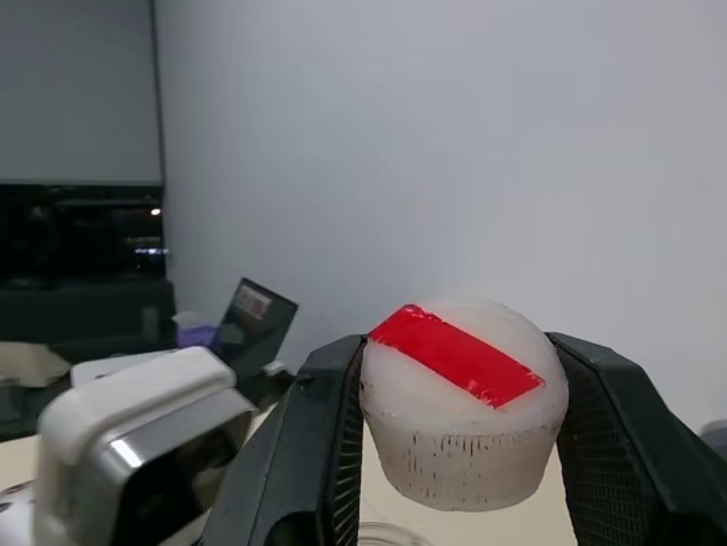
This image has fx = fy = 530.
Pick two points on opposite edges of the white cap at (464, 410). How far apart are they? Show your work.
Physical size ≈ 3.4 cm
Opposite edges: (464, 305), (464, 511)
Size in the image = 511 - 305 = 206 px
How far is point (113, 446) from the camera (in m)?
0.110
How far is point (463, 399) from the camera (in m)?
0.078
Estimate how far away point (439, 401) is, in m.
0.079
